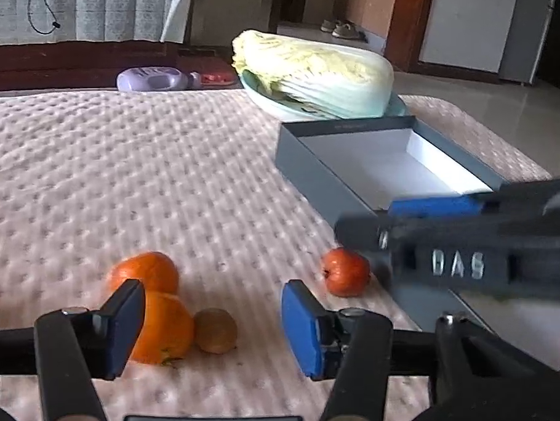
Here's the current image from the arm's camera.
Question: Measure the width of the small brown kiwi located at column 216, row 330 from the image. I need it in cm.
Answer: ~2.3 cm

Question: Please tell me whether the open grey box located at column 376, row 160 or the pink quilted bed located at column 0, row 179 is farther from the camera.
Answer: the open grey box

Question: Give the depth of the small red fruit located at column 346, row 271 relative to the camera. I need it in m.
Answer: ~0.271 m

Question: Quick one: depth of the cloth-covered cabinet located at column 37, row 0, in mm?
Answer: ~1520 mm

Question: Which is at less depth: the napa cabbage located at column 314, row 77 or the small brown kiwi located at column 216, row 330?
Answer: the small brown kiwi

